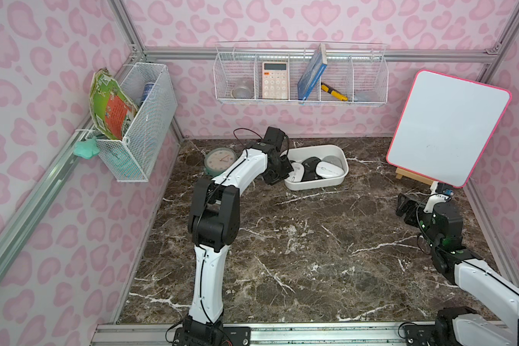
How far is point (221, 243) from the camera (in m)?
0.587
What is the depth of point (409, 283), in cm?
84.7
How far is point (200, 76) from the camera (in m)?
1.058
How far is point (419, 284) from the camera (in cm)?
84.6
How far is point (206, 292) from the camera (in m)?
0.624
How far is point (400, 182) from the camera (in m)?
1.083
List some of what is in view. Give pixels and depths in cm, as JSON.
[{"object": "white mesh side basket", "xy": [134, 158], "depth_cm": 74.4}, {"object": "blue can in basket", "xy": [147, 86], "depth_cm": 89.5}, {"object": "green red snack bag", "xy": [112, 110], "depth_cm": 76.4}, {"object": "blue book", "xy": [313, 72], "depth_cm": 90.7}, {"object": "clear tape roll", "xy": [240, 92], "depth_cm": 99.6}, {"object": "yellow utility knife", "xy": [333, 92], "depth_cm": 99.1}]
